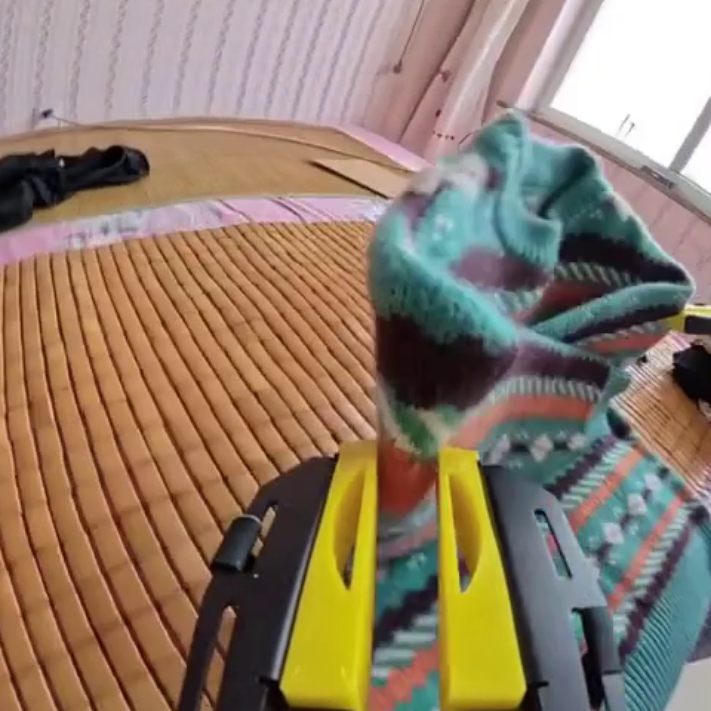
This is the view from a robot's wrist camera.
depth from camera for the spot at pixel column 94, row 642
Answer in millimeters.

208 mm.

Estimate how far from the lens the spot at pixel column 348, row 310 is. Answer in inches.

23.7 in.

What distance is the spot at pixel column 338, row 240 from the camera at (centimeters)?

79.6 cm.

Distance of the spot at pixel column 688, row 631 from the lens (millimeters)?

291 mm.

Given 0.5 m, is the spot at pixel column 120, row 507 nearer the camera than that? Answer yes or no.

Yes.

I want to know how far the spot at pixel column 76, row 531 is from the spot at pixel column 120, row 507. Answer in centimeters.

4.1 cm.

